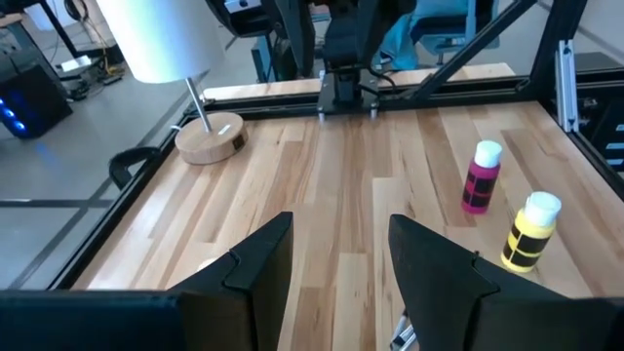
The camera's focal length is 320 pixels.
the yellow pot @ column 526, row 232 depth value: 311 mm
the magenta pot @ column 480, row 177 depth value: 379 mm
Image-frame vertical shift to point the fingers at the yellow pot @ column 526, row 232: Down
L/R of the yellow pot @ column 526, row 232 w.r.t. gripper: Right
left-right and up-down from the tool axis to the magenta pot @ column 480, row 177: Right 190 mm and down 74 mm
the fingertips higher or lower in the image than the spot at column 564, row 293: Higher
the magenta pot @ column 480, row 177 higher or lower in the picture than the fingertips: Higher
